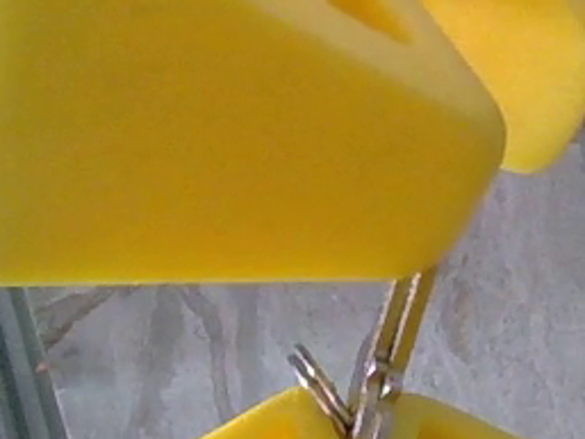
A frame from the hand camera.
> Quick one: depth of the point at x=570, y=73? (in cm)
About 8cm
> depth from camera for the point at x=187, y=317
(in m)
About 0.42m
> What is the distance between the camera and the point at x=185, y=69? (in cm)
About 5cm
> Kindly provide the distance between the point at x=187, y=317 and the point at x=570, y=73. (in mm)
About 360mm
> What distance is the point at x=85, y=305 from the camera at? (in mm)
About 453mm
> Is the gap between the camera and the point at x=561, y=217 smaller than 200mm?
No
